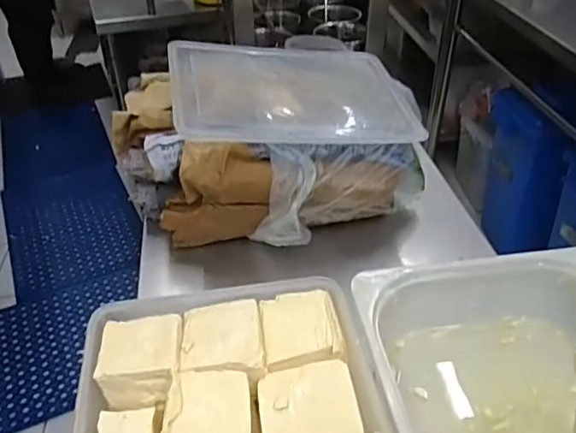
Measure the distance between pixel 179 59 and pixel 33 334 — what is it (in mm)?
1360

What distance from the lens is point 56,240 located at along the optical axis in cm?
214.7

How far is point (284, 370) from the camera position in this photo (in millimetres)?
494

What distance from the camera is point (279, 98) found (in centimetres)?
78.7

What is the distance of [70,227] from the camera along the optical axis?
224.0 centimetres

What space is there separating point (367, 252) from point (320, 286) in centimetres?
22.6

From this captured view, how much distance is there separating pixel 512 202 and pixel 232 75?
1373 mm

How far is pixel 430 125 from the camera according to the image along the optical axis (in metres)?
2.44

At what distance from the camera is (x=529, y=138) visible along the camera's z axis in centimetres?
169.6

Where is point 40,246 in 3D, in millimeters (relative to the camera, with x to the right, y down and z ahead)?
(-979, 120, 2114)

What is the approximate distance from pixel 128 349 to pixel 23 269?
5.620 ft

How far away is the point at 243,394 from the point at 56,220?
2.05 meters

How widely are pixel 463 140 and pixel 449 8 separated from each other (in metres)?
0.56

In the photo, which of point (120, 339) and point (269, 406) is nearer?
point (269, 406)

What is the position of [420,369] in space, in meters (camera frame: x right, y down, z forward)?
(0.146, 0.168, 0.589)

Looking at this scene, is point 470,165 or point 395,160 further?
point 470,165

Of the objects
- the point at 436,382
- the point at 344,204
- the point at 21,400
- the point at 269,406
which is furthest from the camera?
the point at 21,400

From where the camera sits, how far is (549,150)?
63.69 inches

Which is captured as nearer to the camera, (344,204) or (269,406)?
(269,406)

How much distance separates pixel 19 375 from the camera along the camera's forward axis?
165.7cm

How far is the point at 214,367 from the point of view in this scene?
49.3cm

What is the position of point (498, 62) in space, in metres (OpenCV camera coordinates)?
(0.742, -0.543, 1.881)

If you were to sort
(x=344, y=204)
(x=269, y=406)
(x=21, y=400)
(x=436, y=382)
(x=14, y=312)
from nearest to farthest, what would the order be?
(x=269, y=406), (x=436, y=382), (x=344, y=204), (x=21, y=400), (x=14, y=312)
